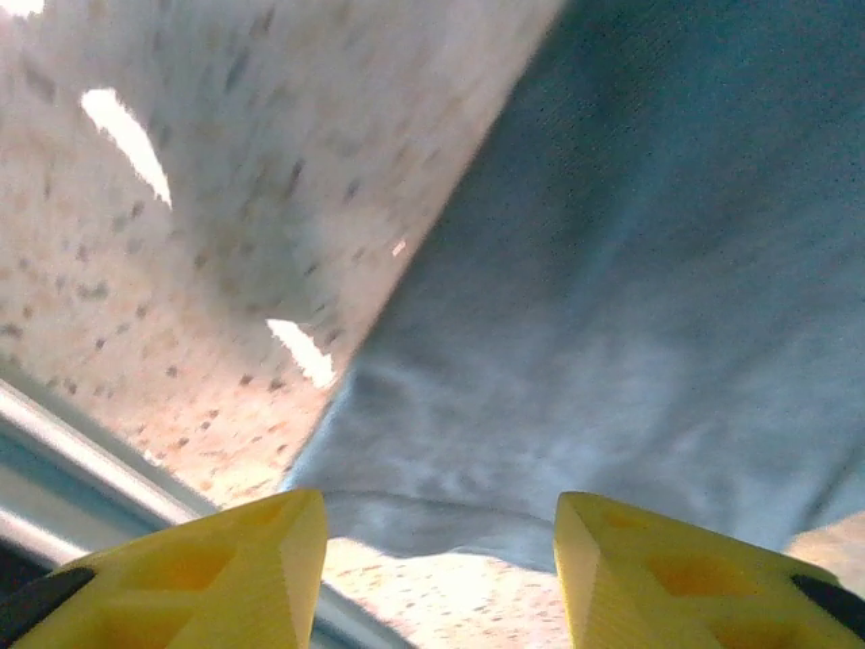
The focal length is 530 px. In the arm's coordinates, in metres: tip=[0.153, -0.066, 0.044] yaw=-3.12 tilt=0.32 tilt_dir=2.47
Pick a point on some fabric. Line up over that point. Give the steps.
Fabric: at (623, 318)
Going straight down, the gripper lands at: (401, 379)
Error right in the picture ≈ 0.053 m
Error up in the picture ≈ 0.009 m
Picture right, in the arm's axes = (cos(yaw), sin(yaw)) = (cos(-3.12), sin(-3.12)) = (-1.000, -0.022)
Picture up, in the arm's axes = (-sin(yaw), cos(yaw)) = (0.022, -1.000)
Move = error right × picture right + error up × picture up = 0.053 × (-1.000, -0.022) + 0.009 × (0.022, -1.000) = (-0.053, -0.010) m
Goal = tip + move = (0.153, -0.066) + (-0.053, -0.010) = (0.100, -0.076) m
Length of the move = √((-0.053)² + (-0.010)²) = 0.054 m
Already lined up (within 0.02 m)? 0.054 ≥ 0.02, so no
